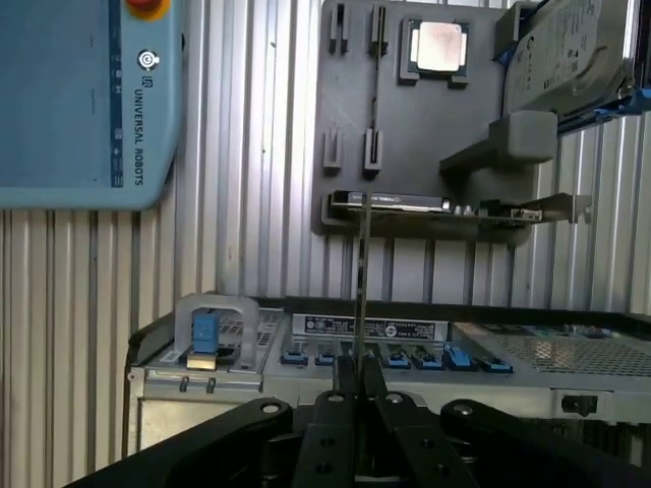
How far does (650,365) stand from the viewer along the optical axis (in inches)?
10.53

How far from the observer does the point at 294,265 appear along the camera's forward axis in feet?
1.245

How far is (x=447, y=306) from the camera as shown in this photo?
36.9cm

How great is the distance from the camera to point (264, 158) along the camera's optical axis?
0.377 metres

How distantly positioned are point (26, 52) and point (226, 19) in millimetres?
170

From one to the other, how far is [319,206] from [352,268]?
0.066 metres

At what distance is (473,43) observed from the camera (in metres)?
0.365

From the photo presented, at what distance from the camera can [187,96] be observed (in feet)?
1.217

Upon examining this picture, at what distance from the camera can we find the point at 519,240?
0.380 meters

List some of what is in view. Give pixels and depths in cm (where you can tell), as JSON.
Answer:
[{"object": "metal bracket", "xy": [553, 209], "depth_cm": 27.9}, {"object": "hard drive", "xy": [570, 47], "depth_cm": 27.5}, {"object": "blue teach pendant", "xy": [93, 102], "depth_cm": 33.6}, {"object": "processor chip", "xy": [439, 47], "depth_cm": 35.3}, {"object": "ram", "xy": [364, 295]}]

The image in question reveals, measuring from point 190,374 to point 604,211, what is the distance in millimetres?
399

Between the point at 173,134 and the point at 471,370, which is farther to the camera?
the point at 173,134

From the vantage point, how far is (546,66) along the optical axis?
300 mm

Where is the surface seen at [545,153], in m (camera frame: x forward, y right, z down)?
(0.235, 0.131, -0.057)

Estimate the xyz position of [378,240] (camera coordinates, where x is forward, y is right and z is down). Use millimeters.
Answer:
(381, 51, -8)

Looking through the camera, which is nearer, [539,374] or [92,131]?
[539,374]

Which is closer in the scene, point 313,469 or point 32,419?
point 313,469

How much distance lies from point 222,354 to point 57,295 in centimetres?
23.8
